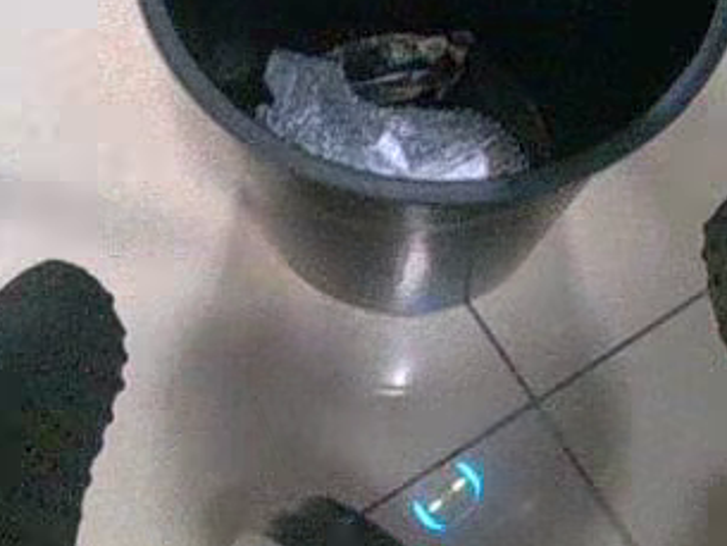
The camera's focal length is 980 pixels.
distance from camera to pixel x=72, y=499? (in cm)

8.9 cm

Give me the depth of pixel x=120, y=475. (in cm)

55.3 cm

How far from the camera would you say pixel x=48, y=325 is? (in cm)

8.6 cm

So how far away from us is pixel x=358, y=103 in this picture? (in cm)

57.2 cm

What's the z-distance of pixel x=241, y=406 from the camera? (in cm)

56.7 cm

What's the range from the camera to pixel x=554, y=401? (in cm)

57.4 cm

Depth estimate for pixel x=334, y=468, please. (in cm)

56.0 cm

